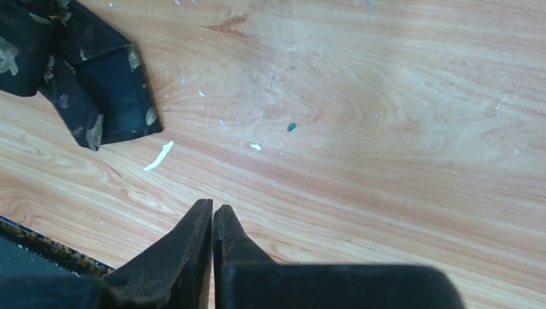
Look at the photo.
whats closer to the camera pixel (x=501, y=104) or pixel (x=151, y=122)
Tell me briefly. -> It looks like pixel (x=501, y=104) is nearer.
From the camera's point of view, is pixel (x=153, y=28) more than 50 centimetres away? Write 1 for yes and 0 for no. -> 0
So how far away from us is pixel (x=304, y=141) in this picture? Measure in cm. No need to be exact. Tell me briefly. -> Estimated at 22 centimetres.
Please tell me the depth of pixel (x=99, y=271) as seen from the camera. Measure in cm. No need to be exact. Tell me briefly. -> Approximately 31 centimetres.
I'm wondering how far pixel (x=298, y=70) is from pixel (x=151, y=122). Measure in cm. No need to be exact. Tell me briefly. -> Around 10 centimetres.
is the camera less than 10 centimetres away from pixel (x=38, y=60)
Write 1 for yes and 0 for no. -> 0
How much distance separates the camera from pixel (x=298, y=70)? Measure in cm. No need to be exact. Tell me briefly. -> Roughly 21 centimetres.
